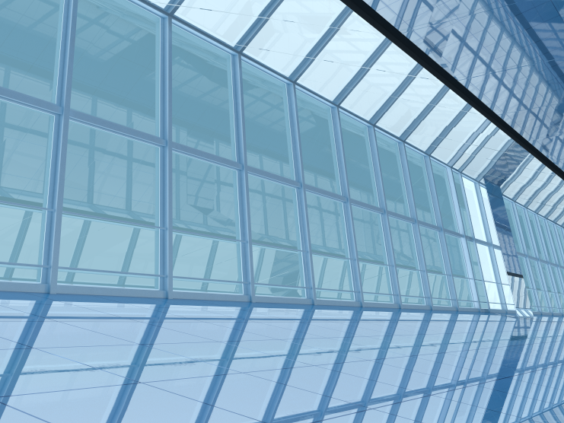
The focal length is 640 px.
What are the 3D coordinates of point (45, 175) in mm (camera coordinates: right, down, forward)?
(-19605, -3161, 55623)

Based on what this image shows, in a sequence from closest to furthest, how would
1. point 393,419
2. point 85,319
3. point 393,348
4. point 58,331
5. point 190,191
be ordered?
point 393,419, point 58,331, point 85,319, point 393,348, point 190,191

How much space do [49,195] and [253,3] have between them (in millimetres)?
3564

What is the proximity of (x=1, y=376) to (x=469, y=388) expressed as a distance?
360 cm

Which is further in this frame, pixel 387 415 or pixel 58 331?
pixel 58 331

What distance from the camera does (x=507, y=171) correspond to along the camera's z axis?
1828 cm

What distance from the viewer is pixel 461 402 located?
5013 millimetres

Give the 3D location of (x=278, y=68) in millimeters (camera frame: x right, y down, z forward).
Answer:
(-94, -2864, 12960)

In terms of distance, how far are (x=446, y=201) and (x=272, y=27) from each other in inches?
1303

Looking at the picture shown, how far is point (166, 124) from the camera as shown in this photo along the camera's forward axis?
34.5 ft

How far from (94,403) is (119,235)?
49519mm

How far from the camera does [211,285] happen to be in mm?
45790

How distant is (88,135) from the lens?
54676 millimetres

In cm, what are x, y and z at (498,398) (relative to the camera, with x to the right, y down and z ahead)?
(168, 139, 544)

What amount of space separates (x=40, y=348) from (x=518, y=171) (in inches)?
596

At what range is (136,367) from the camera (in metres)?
4.57

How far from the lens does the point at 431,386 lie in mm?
5555

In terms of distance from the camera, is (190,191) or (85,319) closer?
(85,319)

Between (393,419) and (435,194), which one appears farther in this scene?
(435,194)

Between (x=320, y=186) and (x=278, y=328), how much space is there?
3354cm

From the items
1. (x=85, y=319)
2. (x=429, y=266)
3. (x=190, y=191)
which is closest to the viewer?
(x=85, y=319)

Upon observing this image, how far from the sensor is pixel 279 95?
46516 mm

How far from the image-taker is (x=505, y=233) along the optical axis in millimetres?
22740
